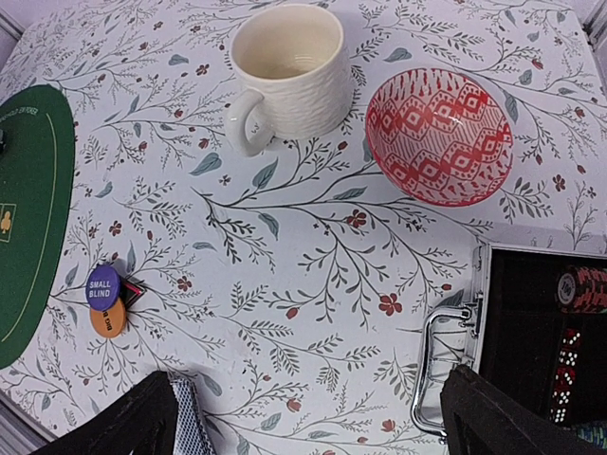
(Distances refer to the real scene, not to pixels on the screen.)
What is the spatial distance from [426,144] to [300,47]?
143 mm

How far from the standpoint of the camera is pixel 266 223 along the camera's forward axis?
277 mm

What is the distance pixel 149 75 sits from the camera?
0.340 m

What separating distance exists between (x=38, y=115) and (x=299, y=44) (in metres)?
0.427

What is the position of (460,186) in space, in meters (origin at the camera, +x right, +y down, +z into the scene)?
(0.127, -0.032, 0.243)

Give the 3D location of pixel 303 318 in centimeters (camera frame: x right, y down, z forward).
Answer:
(-0.2, 7.6, 25.5)

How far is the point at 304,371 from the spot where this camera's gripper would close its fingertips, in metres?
0.166

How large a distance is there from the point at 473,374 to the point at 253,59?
0.270 m

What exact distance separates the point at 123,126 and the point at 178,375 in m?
0.280

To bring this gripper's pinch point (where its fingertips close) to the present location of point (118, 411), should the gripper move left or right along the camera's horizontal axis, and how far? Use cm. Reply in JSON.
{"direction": "left", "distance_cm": 5.0}

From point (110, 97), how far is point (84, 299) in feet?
0.828

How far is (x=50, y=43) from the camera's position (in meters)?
0.418

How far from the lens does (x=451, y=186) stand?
24.6 cm

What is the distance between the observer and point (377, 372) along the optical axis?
0.238 meters

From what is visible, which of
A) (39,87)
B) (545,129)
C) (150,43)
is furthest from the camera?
(39,87)

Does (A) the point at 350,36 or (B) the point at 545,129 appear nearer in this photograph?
(B) the point at 545,129

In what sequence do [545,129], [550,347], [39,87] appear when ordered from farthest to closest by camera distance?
[39,87]
[545,129]
[550,347]

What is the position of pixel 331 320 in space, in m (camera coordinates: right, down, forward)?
(0.021, 0.077, 0.252)

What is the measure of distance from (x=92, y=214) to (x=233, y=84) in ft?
0.696

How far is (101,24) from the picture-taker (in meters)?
0.394

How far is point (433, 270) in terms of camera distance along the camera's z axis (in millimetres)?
249

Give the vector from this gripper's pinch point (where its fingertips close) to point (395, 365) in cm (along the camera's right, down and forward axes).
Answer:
(7.1, 6.0, 14.3)

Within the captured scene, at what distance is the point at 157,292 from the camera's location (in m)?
0.277

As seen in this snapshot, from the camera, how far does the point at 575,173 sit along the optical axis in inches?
9.63

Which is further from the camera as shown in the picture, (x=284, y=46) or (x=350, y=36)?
(x=350, y=36)

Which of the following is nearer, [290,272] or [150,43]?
[290,272]

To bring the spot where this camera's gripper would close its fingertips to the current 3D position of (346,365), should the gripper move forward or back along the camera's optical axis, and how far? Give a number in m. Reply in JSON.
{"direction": "forward", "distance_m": 0.149}
